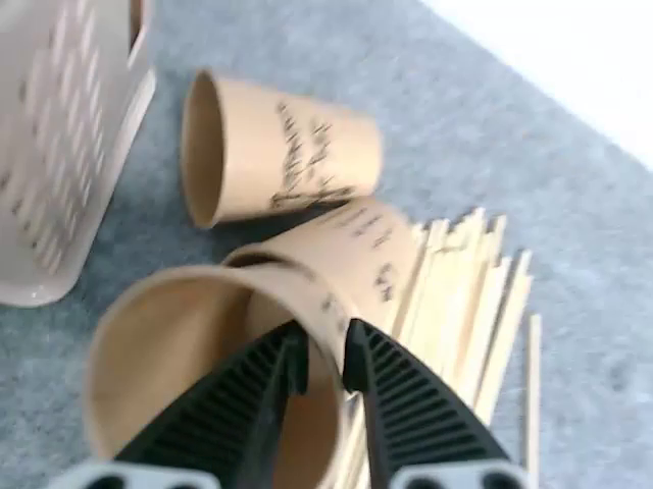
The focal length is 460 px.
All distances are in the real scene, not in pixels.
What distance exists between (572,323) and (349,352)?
0.262 meters

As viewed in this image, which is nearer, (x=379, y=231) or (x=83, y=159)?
(x=83, y=159)

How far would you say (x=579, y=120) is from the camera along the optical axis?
0.401 metres

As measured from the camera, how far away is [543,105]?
0.388 meters

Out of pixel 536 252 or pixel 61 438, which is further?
pixel 536 252

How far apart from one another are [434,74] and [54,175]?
0.274 meters

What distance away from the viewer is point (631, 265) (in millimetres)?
370

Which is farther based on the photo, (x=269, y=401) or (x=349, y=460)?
(x=349, y=460)

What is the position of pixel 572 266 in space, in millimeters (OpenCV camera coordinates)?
(173, 16, 342)

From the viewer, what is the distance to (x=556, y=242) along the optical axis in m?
0.343

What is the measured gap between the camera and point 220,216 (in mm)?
200

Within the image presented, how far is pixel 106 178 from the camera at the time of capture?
220mm

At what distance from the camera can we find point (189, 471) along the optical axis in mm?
76

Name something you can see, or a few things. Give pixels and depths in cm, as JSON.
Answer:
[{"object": "tipped cup", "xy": [173, 357], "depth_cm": 17.2}]

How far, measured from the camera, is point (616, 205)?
0.386 meters

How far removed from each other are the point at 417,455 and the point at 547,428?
0.252m

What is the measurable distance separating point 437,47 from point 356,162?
0.183 metres

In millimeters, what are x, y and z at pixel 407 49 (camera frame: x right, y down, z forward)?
(51, -145, 342)
